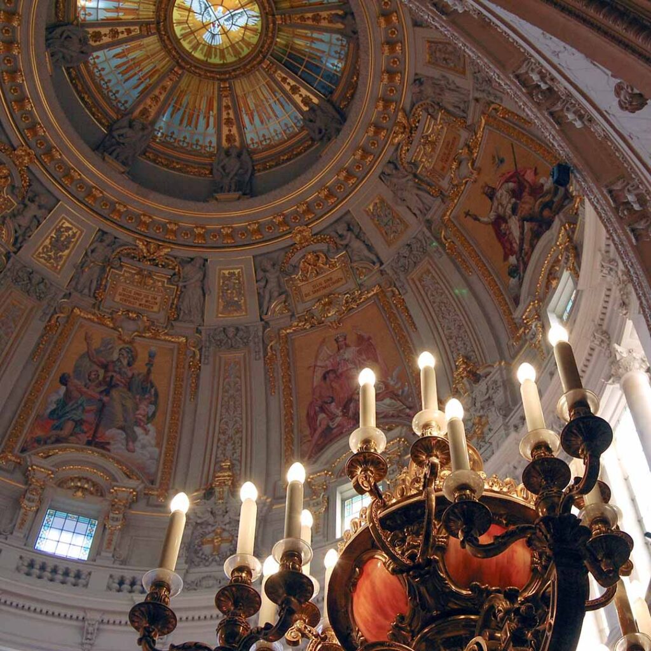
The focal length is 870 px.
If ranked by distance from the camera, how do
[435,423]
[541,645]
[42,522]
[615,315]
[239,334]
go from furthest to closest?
1. [239,334]
2. [42,522]
3. [615,315]
4. [435,423]
5. [541,645]

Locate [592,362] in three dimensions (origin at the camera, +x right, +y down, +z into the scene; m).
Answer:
(2.86, 0.40, 9.36)

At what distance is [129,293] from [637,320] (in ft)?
31.5

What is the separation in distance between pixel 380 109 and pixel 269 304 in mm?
3773

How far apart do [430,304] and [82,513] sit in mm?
6104

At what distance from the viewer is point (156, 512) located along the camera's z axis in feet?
42.9

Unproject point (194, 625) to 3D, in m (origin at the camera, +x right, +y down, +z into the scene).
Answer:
(-1.67, 3.82, 11.12)

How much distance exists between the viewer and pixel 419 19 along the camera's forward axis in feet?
41.7

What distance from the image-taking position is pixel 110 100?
50.4ft

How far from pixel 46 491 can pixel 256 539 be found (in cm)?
313

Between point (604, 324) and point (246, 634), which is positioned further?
point (604, 324)

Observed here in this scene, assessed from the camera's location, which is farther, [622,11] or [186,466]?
[186,466]

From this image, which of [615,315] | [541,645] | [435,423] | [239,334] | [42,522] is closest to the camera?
[541,645]

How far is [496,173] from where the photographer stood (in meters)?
12.7

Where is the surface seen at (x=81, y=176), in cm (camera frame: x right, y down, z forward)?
(-408, -249, 1459)

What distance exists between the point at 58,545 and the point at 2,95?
7025mm

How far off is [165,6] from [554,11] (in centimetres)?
1180

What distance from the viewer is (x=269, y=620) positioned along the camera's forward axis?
547 centimetres

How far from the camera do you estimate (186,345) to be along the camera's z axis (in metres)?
15.0

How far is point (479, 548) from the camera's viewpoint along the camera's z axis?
13.9 ft

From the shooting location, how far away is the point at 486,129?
41.3 ft

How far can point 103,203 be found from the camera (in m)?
14.8

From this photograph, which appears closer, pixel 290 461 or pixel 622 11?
pixel 622 11
